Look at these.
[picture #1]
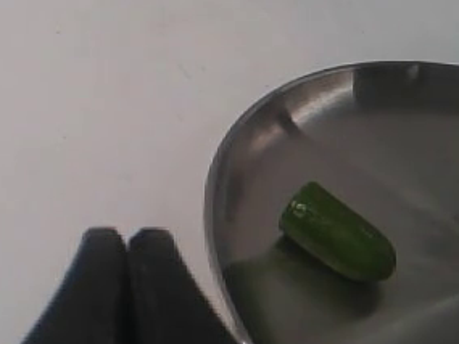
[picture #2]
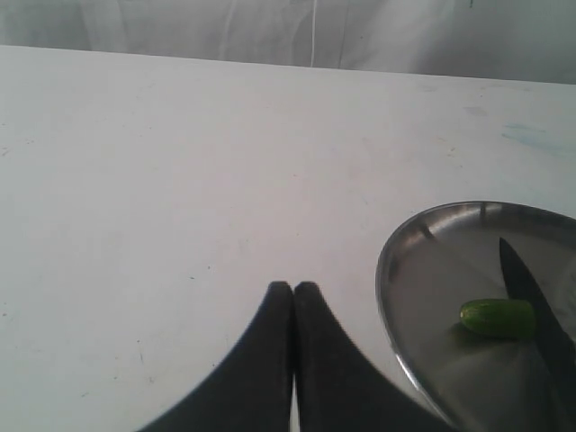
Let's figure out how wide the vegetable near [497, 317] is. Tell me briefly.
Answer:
It measures about 0.026 m.
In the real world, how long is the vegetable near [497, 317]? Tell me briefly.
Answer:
Best guess, 0.049 m.
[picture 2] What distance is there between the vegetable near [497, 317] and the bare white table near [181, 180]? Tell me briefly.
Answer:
0.294 m or so.
